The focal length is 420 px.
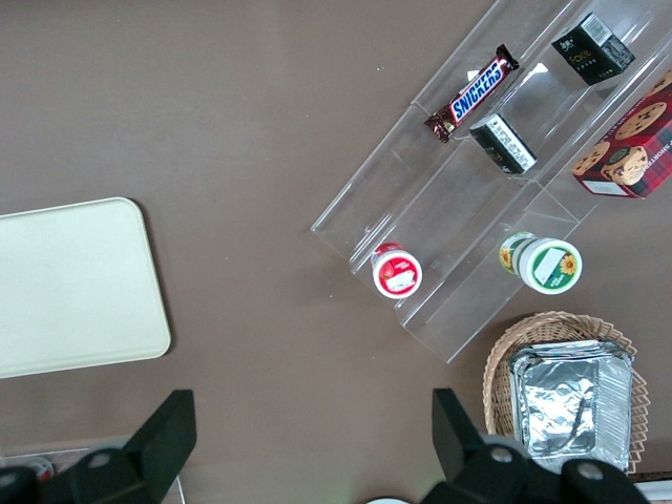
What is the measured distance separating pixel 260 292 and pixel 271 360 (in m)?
0.112

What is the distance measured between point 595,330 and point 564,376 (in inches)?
3.25

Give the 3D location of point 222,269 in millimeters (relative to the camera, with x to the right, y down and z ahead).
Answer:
(-183, 31, 634)

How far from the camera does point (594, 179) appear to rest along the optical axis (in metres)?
0.457

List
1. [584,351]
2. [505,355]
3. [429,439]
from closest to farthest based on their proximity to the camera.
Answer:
[584,351] < [505,355] < [429,439]

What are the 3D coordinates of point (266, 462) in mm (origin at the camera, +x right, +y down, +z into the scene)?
(-126, 352, 690)

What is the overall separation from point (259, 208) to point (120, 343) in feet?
1.025

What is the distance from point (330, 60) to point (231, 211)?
0.838 feet

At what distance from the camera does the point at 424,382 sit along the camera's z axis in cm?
66.1

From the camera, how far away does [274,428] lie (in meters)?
0.679

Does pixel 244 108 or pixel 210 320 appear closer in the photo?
pixel 244 108

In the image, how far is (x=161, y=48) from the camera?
577 mm

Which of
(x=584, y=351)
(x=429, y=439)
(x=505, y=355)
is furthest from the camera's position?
(x=429, y=439)

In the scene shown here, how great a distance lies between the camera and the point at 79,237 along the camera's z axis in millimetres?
630

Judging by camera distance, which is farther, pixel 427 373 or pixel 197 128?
pixel 427 373

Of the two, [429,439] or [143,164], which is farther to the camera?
[429,439]

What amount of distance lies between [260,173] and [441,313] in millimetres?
340

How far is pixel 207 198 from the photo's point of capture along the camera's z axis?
615mm

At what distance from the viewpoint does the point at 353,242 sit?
0.620m

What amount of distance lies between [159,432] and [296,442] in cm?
62.7

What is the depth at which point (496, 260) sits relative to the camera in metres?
0.595

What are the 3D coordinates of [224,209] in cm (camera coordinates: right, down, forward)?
(-17.5, -5.8, 61.7)

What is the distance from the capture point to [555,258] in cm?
38.6
